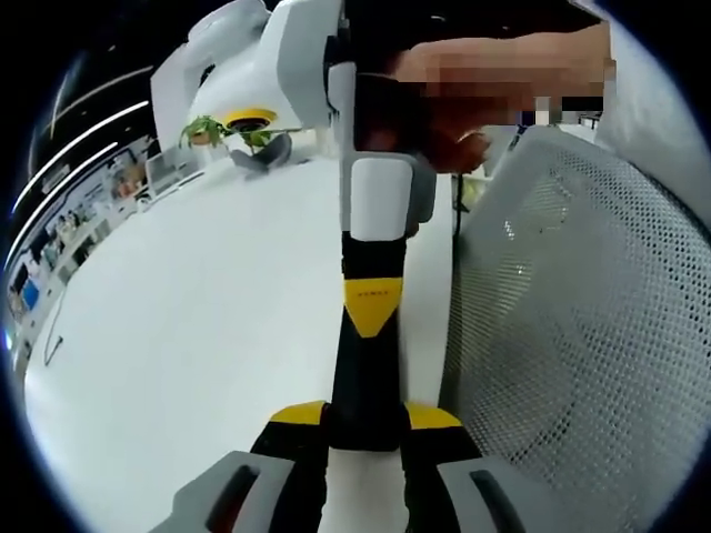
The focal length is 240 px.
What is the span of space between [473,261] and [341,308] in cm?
12.5

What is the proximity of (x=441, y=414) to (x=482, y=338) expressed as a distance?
8.5cm

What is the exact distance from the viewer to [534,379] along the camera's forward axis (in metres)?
0.100

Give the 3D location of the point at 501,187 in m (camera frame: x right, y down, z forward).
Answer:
(0.127, -0.093, 0.182)

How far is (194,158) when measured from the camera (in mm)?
1834

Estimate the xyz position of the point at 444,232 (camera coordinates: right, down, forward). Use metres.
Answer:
(0.088, -0.060, 0.253)

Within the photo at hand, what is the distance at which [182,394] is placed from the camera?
0.409ft

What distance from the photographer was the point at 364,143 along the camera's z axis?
2.63 inches

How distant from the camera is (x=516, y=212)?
161mm

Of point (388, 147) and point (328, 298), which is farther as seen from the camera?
point (328, 298)

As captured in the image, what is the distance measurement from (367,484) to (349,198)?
136mm

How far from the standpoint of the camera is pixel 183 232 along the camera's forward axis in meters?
0.320

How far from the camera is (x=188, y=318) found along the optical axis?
0.181 metres

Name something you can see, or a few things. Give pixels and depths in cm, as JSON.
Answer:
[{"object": "long black remote control", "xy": [362, 383], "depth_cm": 11.9}, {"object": "potted plant", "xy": [206, 133], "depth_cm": 43.3}, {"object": "white table", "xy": [200, 333], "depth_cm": 16.8}]

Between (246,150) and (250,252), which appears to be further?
(246,150)

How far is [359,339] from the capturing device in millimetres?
136

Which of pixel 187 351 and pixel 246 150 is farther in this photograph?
pixel 246 150

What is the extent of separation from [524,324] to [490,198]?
134mm
